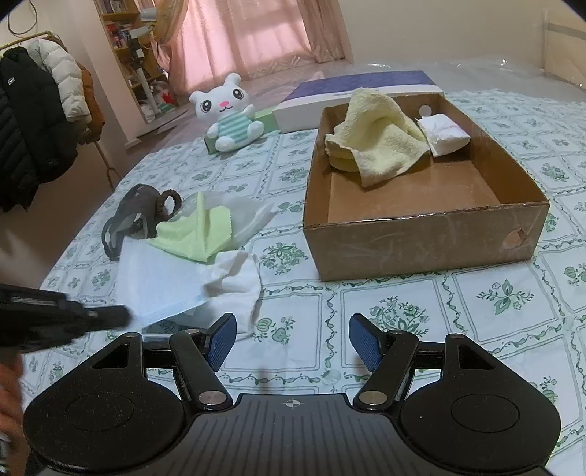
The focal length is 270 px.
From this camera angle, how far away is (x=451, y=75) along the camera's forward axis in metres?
0.688

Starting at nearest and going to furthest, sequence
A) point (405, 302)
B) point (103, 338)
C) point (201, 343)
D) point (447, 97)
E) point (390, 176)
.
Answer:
point (201, 343)
point (405, 302)
point (103, 338)
point (390, 176)
point (447, 97)

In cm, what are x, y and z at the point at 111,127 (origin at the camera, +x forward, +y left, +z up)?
(137.2, 117.7, 82.0)

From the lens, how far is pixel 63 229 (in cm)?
110.6

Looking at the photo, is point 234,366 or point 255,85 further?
point 255,85

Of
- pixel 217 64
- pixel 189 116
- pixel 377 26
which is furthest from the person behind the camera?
pixel 217 64

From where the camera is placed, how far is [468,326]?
17.1cm

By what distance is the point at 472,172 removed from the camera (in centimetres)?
29.3

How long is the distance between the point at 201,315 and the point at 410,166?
0.306 metres

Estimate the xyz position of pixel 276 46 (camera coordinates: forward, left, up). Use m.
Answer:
(1.616, 0.111, 1.541)

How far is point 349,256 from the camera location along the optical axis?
0.221 metres

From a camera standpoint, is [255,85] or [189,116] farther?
[255,85]

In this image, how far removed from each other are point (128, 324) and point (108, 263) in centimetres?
25.3

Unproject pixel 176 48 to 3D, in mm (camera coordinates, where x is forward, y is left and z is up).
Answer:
(1601, 922, 1644)

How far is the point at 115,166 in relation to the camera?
4.728 feet

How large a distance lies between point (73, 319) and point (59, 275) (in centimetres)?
41.5

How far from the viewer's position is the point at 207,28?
1.509 m

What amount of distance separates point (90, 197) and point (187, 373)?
1718mm

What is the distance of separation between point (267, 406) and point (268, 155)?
0.495 m

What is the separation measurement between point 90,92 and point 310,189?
1.293m

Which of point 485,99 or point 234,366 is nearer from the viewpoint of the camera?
point 234,366

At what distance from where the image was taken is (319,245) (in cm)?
21.9

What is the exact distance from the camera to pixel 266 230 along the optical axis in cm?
32.7
